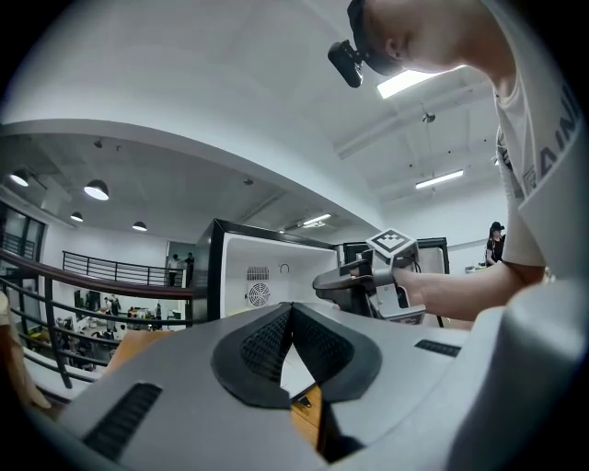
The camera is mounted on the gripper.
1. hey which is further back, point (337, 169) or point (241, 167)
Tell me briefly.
Point (337, 169).
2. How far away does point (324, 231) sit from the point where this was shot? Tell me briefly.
5.48 metres from the camera.
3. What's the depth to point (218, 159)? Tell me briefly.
1.18 metres or so.
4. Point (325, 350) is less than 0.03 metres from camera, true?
No
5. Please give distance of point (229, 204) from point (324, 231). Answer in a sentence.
It's about 3.61 metres.
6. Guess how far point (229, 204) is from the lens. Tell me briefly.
Around 3.78 metres.
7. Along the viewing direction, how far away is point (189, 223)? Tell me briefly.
Roughly 4.18 metres from the viewpoint.
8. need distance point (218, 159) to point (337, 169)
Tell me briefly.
2.17 metres
